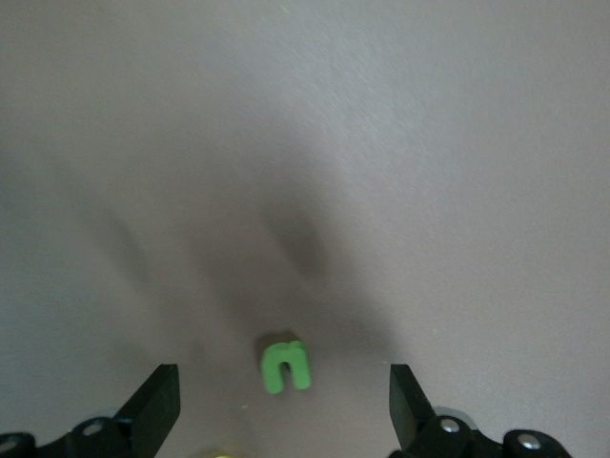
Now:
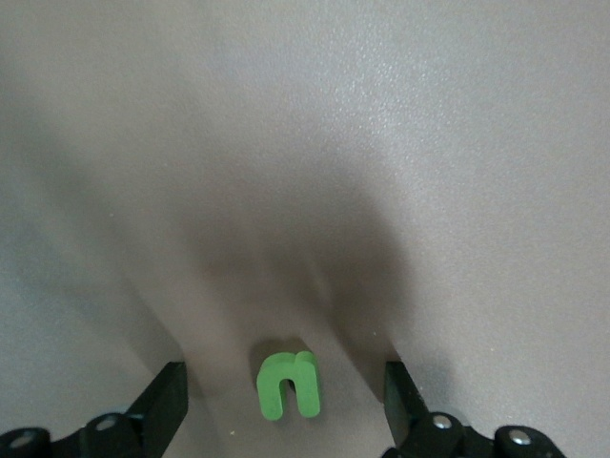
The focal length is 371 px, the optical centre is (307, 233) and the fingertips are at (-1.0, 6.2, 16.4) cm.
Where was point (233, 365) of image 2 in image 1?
[240, 354]
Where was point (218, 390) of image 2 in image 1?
[229, 374]
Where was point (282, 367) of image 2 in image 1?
[280, 354]
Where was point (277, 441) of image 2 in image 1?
[280, 410]
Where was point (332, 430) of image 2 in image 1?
[320, 399]
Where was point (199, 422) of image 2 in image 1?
[217, 399]
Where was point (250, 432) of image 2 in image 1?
[258, 405]
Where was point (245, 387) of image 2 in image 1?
[251, 370]
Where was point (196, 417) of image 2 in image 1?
[214, 396]
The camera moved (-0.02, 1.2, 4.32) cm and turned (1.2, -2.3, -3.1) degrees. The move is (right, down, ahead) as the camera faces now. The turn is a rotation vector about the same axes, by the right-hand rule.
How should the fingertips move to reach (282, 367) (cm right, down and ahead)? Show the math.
Same point in image 1: (280, 354)
Lens distortion: small
Corrected for the turn = (280, 354) rotated by (-1.2, 2.3, 3.1) degrees = (288, 361)
Parallax in x = 288 - 282 = 6 px, too small to triangulate
Depth ≈ 14.1 cm
Right of the camera = (x - centre x) × depth / focal length = (282 - 307) × 14.1 / 371 = -1.0 cm
Down from the camera = (y - centre y) × depth / focal length = (367 - 233) × 14.1 / 371 = 5.1 cm
Offset = (right, down, depth) - fingertips = (-1.0, 5.1, 14.1) - (-1.0, 6.2, 16.4) = (0.0, -1.1, -2.3) cm
Between the fingers? maybe
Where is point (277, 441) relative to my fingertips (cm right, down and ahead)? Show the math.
Same point in image 1: (280, 410)
Lens distortion: small
Corrected for the turn = (280, 410) rotated by (-1.2, 2.3, 3.1) degrees = (285, 418)
Parallax in y = 418 - 441 = -23 px
Pixels from centre = 418 - 233 = 185 px
Depth = (focal length × move down - pixels from centre × move ahead) / parallax = (371 × 1.2 - 185 × 4.32) / (-23) = (445.2 - 799.2) / (-23) = -354 / (-23) = 15.4 cm
Right of the camera = (x - centre x) × depth / focal length = (277 - 307) × 15.4 / 371 = -1.2 cm
Down from the camera = (y - centre y) × depth / focal length = (441 - 233) × 15.4 / 371 = 8.6 cm
Offset = (right, down, depth) - fingertips = (-1.2, 8.6, 15.4) - (-1.0, 6.2, 16.4) = (-0.2, 2.4, -1.0) cm
Between the fingers? no
